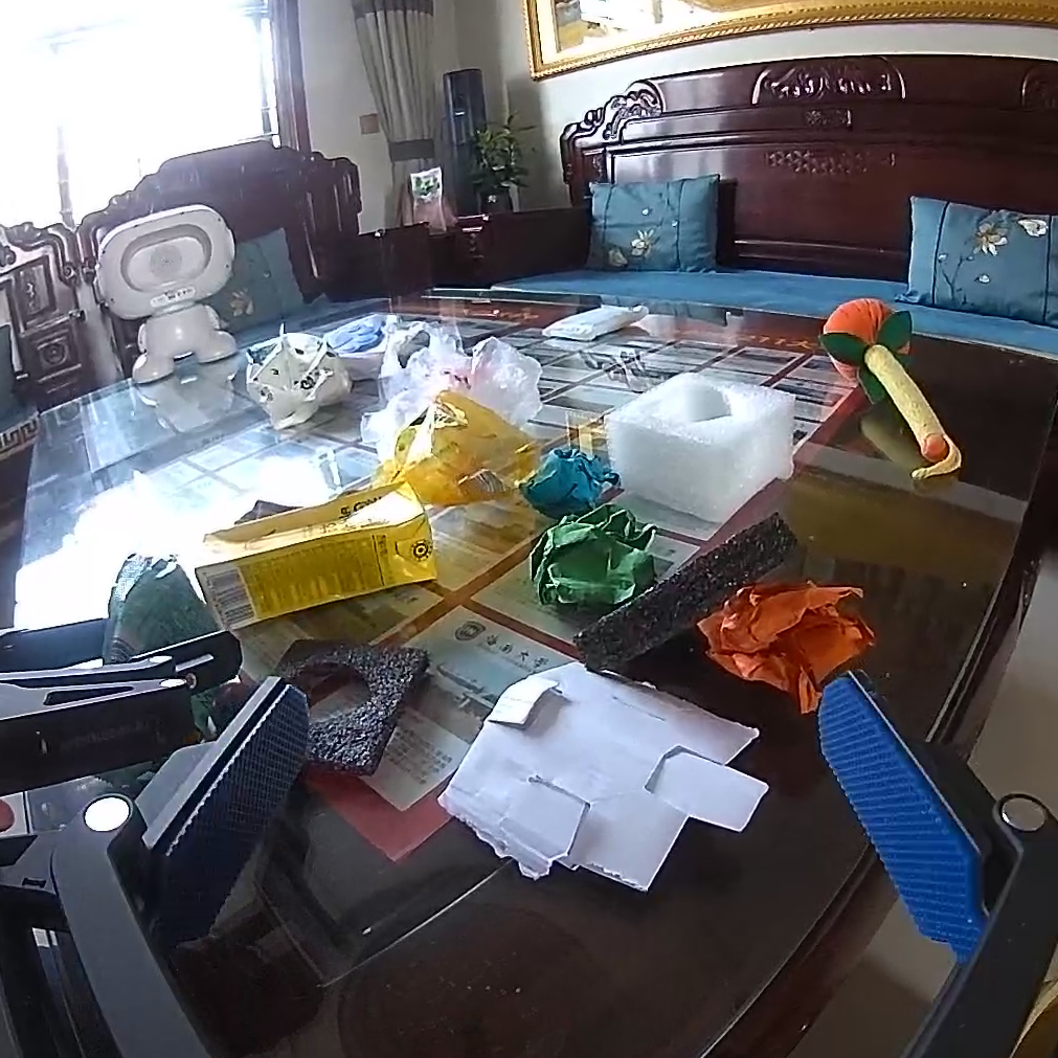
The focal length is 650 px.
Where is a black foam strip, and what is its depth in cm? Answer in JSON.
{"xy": [688, 593], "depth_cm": 21.0}
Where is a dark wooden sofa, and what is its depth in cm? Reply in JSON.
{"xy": [855, 217], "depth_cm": 154.9}
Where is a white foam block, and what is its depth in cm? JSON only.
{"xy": [698, 447], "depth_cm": 33.1}
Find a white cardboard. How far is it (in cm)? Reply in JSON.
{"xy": [604, 771], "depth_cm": 17.5}
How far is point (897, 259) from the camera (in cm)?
150.2
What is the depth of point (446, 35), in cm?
230.1
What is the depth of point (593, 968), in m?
0.140
